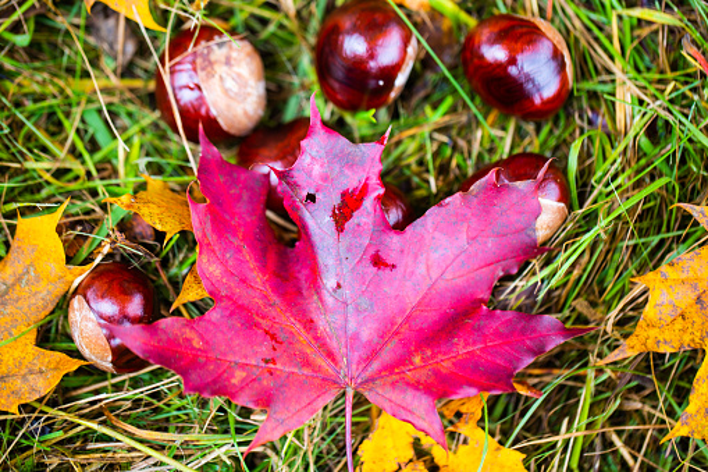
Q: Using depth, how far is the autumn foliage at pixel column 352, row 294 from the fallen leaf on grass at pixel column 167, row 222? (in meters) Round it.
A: 0.06 meters
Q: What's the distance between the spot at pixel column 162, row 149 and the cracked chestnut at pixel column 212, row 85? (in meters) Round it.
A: 0.03 meters
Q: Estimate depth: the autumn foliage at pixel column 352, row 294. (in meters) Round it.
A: 0.17 meters
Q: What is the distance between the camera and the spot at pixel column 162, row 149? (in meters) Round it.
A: 0.23 meters
